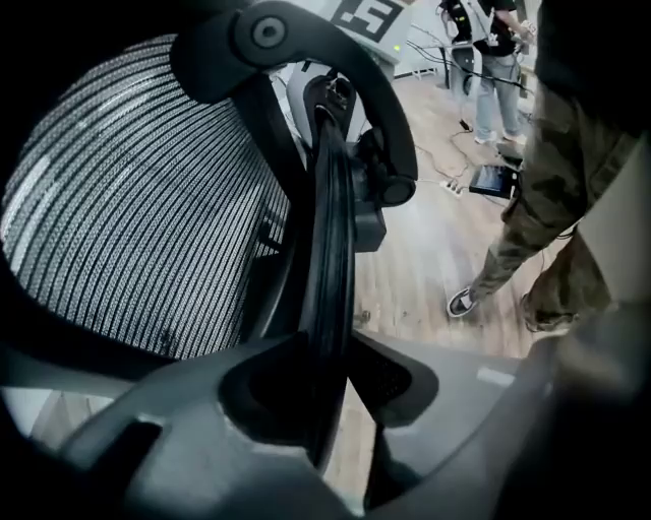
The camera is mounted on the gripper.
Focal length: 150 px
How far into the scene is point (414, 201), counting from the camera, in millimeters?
1051 millimeters
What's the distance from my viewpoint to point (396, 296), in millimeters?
907 millimeters
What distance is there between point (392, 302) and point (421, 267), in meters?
0.292 meters
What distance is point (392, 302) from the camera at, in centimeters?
90.5 centimeters
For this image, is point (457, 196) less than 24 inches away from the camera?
no
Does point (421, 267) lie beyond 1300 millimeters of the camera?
no
